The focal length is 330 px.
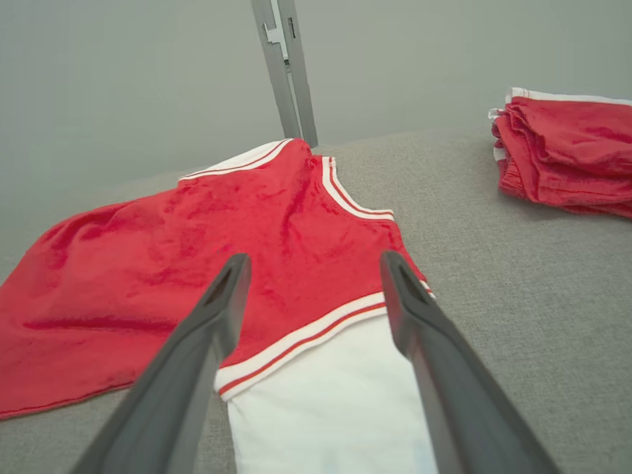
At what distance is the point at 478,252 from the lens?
10.13 inches

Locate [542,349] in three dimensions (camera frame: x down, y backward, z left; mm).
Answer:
(68, -198, -136)

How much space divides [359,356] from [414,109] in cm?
64.6

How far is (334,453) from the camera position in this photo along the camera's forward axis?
173mm

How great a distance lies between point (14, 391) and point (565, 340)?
14.99 inches

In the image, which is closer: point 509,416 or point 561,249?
point 509,416

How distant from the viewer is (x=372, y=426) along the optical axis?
7.03 inches

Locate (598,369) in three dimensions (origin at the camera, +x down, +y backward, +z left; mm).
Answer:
(76, -185, -161)

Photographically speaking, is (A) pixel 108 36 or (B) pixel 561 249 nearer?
(B) pixel 561 249

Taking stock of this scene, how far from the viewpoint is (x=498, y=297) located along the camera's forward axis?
226mm

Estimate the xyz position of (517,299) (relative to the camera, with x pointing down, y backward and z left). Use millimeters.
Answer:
(43, -223, -136)

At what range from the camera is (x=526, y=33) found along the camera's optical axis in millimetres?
618

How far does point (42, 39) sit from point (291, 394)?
2.747 feet

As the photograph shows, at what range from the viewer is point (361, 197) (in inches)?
13.24

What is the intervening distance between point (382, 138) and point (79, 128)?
70.9 centimetres

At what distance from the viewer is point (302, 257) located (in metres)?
0.269

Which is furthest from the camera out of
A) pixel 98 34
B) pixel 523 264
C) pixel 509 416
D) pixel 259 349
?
pixel 98 34

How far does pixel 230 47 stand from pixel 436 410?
726mm

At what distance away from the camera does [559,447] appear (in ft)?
0.540

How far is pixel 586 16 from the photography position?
596 millimetres

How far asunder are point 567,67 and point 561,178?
0.584m

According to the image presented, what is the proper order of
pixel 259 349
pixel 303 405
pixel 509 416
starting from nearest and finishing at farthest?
pixel 509 416
pixel 303 405
pixel 259 349

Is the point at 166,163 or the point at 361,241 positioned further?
the point at 166,163
